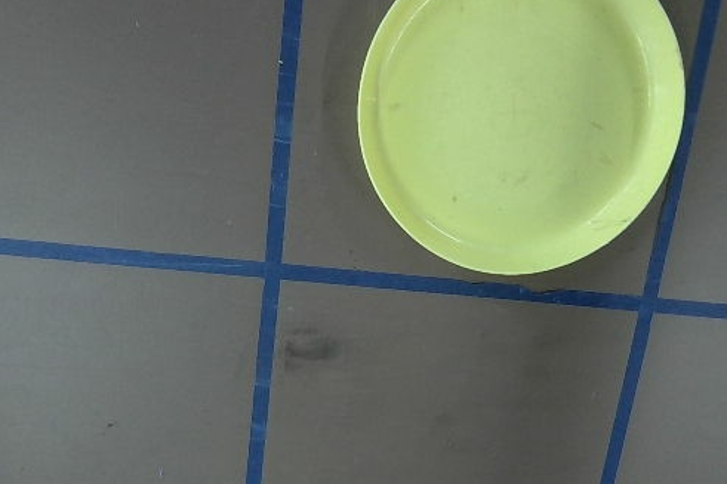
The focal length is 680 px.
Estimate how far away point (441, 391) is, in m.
0.440
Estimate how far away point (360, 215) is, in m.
0.408
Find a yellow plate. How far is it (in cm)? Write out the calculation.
Position in the image: (520, 101)
Edges: (359, 102), (683, 102)
Apparent span = 683 − 359 = 324 px
Real span ≈ 18.5 cm
Distance = focal length × real span ÷ apparent span = 680 × 18.5 ÷ 324 = 38.8 cm
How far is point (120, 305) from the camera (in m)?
0.411
